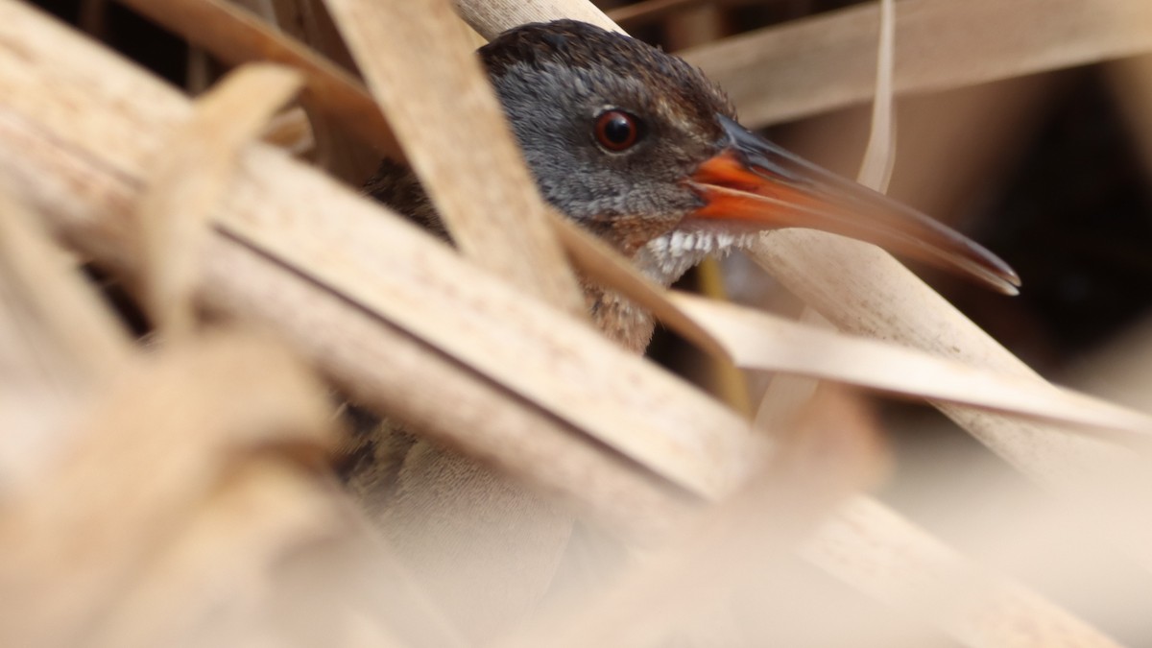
- How far does the bird at (x=649, y=185) lie from the point of view of this shot? Measure in m.
- 0.210 metres
- Between pixel (x=208, y=367) and the bird at (x=649, y=185), what's the distance? Measure in m.
- 0.094 metres
- How far does the camera sit from pixel (x=819, y=191)? Measure in m.
- 0.200 metres
- Is pixel (x=514, y=537) farther from the camera than pixel (x=533, y=469), or is it the other way around?
- Pixel (x=514, y=537)
